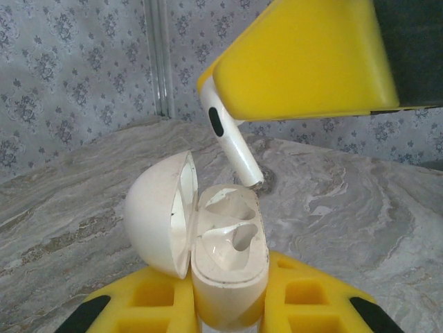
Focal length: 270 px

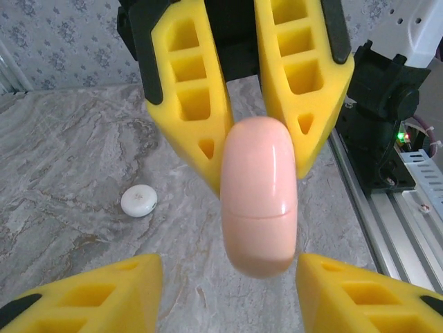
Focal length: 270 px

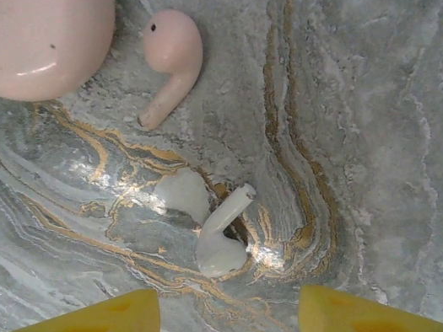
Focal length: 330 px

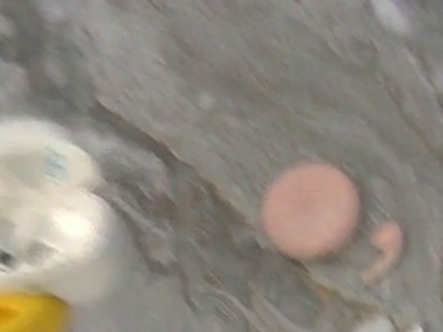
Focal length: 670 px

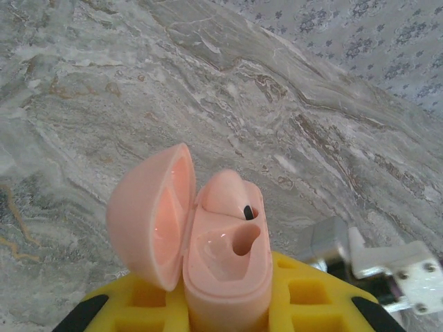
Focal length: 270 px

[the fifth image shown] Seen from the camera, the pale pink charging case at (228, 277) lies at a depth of 6.1 cm.
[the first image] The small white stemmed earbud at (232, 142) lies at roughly 7.1 cm from the camera.
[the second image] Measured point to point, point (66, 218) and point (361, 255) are 39.1 cm apart.
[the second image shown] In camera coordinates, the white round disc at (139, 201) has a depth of 36.7 cm.
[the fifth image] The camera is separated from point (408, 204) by 40.9 cm.
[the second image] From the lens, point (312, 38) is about 8.5 cm away.
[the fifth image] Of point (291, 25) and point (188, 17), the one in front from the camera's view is point (188, 17).
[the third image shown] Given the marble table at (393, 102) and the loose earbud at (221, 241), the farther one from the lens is the loose earbud.
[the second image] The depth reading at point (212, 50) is 8.7 cm.
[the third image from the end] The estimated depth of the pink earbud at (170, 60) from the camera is 8.3 cm.
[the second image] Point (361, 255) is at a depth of 31.4 cm.
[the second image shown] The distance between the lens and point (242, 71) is 14.7 cm.
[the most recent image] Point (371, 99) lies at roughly 51.5 cm from the camera.
